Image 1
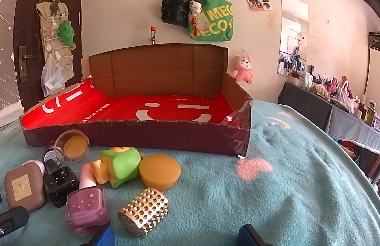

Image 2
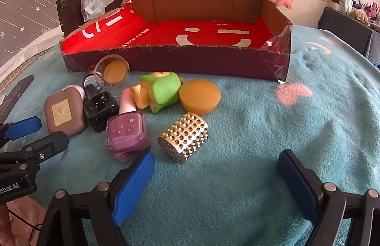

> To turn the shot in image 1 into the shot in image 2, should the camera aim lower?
Yes
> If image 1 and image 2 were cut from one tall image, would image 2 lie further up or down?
Down
